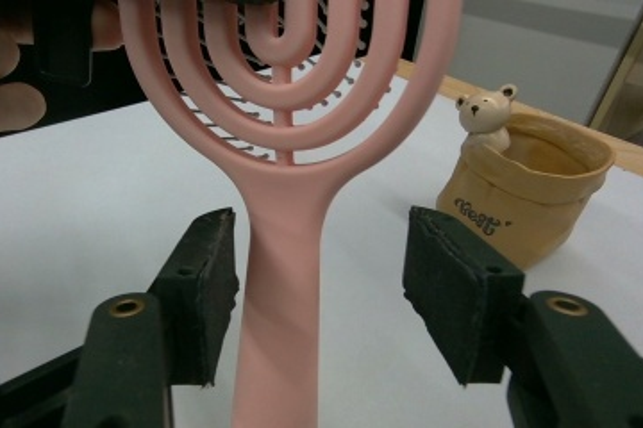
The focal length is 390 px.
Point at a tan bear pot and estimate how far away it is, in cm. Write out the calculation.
Pixel: (527, 191)
Endpoints: (464, 140), (579, 216)
Size in the image = √((579 − 464)² + (216 − 140)²) = 138 px
Actual size ≈ 7.8 cm
Depth = focal length × actual size ÷ size in the image = 390 × 7.8 ÷ 138 = 22.0 cm
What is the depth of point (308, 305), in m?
0.116
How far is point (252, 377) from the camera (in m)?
0.120
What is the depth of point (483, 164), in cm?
23.1
